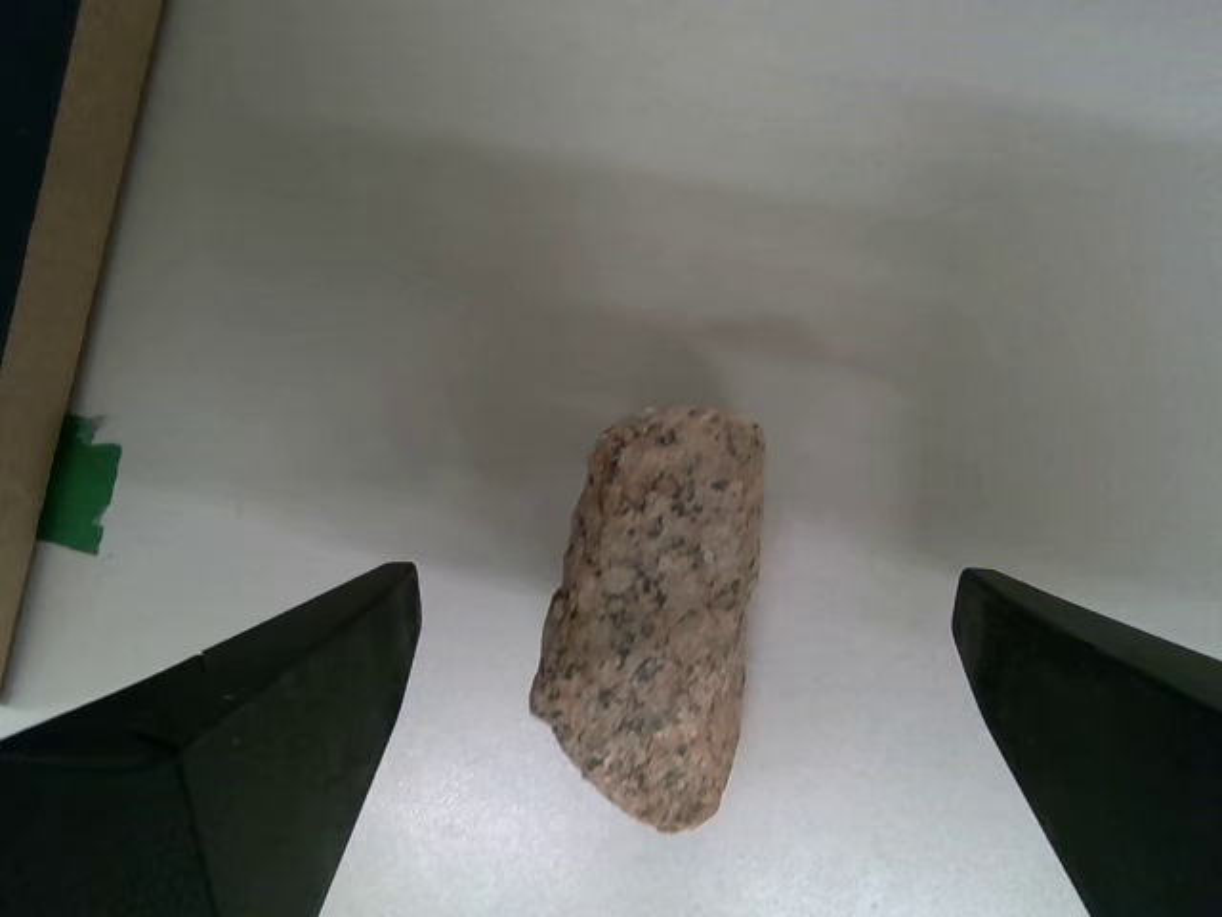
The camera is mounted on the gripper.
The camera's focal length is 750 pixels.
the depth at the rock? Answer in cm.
It's about 10.3 cm away.
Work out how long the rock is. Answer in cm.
5.7 cm.
